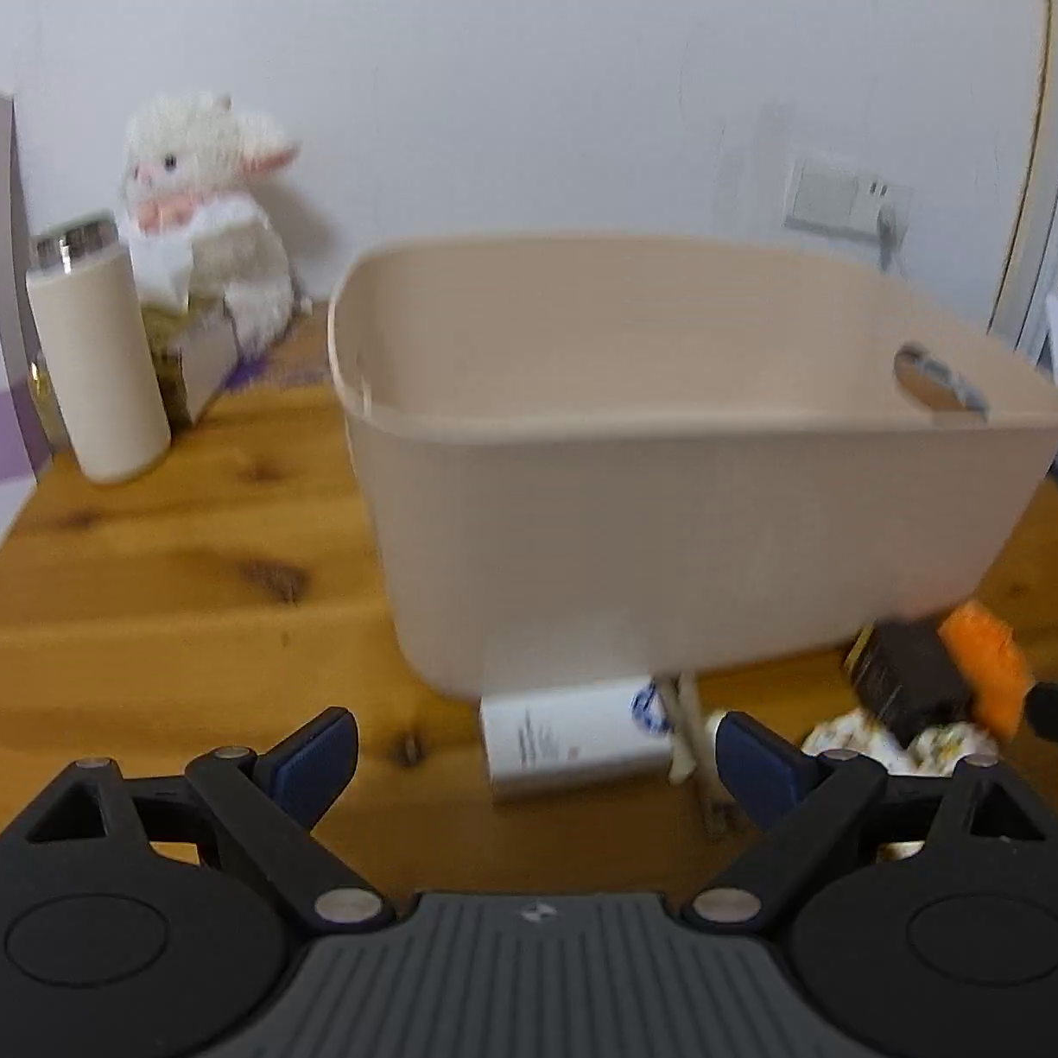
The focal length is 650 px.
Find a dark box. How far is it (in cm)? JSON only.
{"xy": [906, 683], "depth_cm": 20.3}
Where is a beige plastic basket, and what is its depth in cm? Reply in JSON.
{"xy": [694, 484], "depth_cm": 16.0}
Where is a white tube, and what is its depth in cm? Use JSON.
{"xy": [573, 748], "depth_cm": 19.9}
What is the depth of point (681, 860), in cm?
18.6
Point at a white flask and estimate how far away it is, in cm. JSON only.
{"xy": [98, 346], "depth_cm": 27.8}
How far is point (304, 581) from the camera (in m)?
0.274
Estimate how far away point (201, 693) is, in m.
0.224
